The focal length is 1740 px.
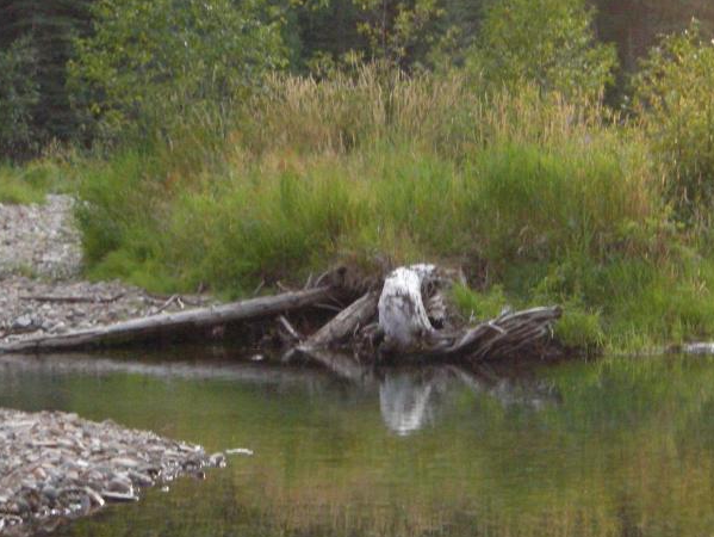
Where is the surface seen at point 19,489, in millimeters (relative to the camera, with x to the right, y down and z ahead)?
(-1718, 1126, 8846)

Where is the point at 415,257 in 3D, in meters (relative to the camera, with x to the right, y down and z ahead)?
(0.57, -0.11, 16.89)

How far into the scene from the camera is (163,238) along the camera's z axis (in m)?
20.0

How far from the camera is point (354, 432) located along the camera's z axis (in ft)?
38.4

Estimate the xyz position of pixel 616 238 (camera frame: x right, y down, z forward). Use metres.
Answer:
(2.62, -0.31, 17.51)

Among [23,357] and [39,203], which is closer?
[23,357]

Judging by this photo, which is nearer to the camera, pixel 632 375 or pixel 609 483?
pixel 609 483

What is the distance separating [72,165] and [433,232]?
1286cm

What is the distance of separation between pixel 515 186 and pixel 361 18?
45.6 m

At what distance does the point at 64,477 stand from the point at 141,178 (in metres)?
12.6

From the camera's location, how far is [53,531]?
8.36m

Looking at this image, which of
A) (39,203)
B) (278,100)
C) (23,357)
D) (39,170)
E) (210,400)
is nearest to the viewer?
(210,400)

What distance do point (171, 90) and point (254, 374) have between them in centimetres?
1053

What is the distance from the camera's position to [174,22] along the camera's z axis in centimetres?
2753

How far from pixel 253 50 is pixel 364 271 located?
1129 cm

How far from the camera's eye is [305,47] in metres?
62.7

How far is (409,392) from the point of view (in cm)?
1403

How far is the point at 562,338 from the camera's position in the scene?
1663cm

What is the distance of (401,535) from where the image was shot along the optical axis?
8315 millimetres

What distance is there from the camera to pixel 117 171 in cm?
2199

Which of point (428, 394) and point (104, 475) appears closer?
point (104, 475)

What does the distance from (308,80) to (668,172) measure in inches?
196

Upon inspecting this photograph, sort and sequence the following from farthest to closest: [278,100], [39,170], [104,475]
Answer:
[39,170], [278,100], [104,475]
